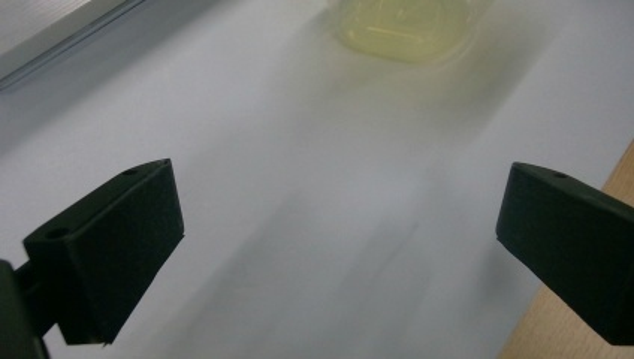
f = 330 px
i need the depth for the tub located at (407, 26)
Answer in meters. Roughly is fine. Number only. 0.17
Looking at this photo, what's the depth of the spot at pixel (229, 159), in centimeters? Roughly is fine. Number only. 14
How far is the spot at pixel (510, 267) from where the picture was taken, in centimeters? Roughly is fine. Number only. 12
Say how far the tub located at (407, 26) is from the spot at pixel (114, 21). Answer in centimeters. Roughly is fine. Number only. 17
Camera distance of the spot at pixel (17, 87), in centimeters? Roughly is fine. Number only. 17
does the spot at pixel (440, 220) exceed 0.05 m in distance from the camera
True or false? True.
